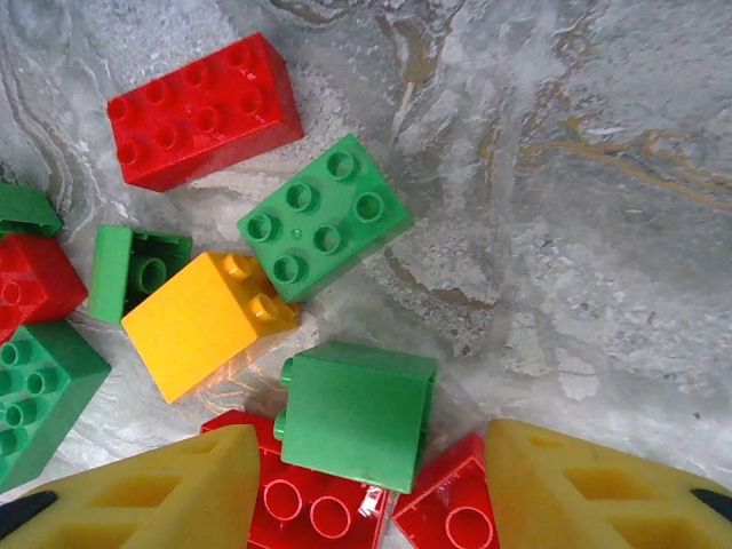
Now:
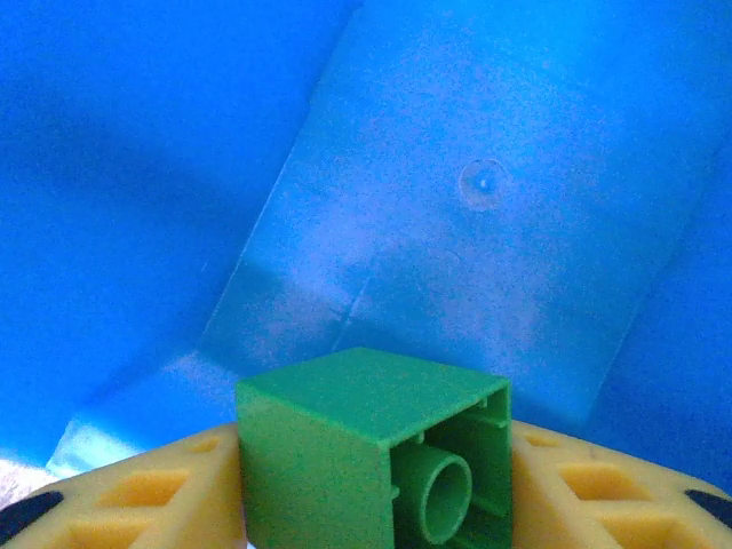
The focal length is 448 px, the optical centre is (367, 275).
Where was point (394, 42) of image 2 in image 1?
out of view
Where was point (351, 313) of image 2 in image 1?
out of view
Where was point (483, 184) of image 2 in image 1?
out of view
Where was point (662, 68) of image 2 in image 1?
out of view
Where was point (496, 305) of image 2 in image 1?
out of view
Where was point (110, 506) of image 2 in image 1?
on the gripper
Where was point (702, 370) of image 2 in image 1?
out of view
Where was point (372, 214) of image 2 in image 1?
out of view
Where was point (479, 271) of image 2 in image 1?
out of view
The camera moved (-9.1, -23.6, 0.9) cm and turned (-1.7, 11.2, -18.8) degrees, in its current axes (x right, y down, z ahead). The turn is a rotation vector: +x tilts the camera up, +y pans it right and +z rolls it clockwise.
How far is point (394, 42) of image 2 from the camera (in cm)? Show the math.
Match in image 1: out of view, so can't triangulate
Depth by eye: about 14.8 cm
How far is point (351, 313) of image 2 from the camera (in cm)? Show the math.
Match in image 1: out of view, so can't triangulate
Depth by eye: about 14.7 cm
